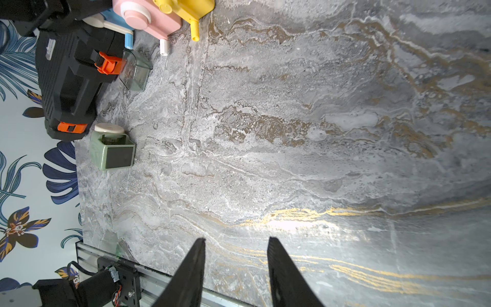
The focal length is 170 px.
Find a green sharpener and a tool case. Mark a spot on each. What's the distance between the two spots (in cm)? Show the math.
Green sharpener: pixel (113, 147), depth ≈ 31.4 cm
Tool case: pixel (69, 59), depth ≈ 34.1 cm
Offset in the image plane ≈ 19.7 cm
Depth offset = 34.1 - 31.4 = 2.7 cm
Straight-line distance = √(offset in the image plane² + depth offset²) = √(19.7² + 2.7²) = 19.9 cm
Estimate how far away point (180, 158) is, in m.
0.277
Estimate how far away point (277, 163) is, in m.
0.190
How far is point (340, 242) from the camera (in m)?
0.158
